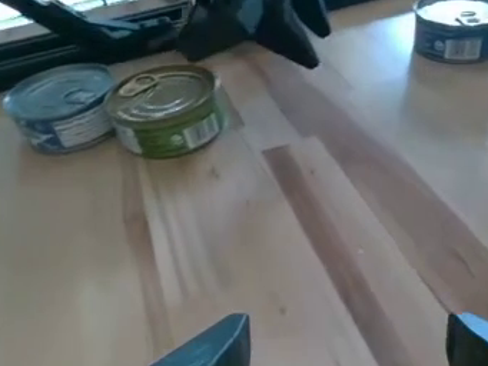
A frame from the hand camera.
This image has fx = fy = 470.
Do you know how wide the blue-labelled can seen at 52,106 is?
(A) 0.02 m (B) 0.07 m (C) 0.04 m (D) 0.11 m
B
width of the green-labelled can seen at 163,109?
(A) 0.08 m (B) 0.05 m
A
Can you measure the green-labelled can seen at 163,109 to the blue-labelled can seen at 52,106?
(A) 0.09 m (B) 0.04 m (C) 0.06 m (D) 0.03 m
A
